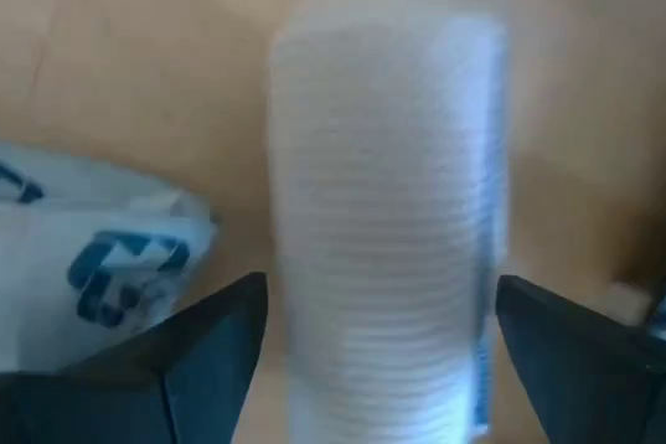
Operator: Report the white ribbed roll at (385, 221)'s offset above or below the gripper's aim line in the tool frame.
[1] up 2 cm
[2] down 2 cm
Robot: [1]
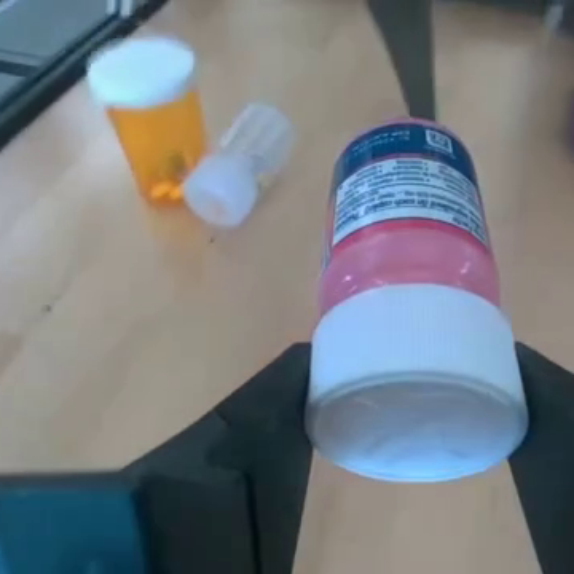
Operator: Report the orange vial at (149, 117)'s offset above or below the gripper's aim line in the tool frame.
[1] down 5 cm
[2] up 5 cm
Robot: [2]
